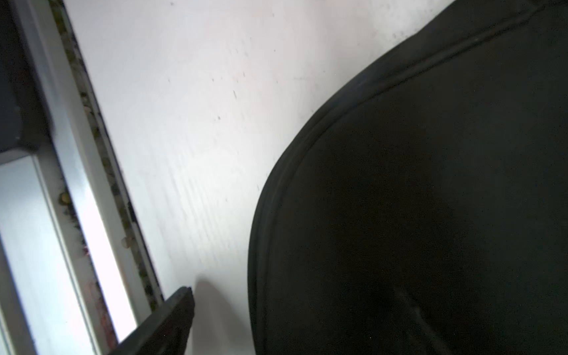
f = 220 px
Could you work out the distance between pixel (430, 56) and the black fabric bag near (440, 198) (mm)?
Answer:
61 mm
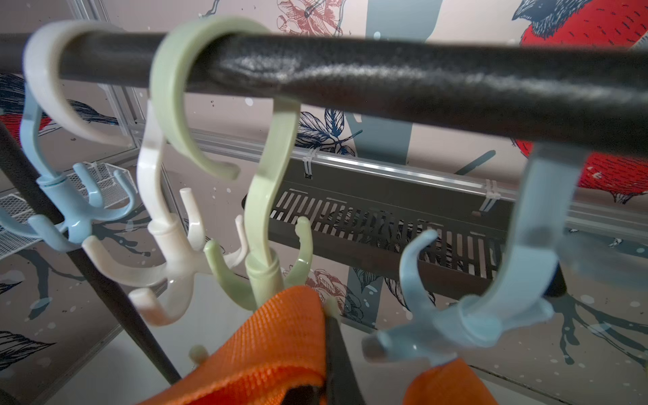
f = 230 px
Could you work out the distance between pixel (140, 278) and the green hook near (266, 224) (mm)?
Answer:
102 mm
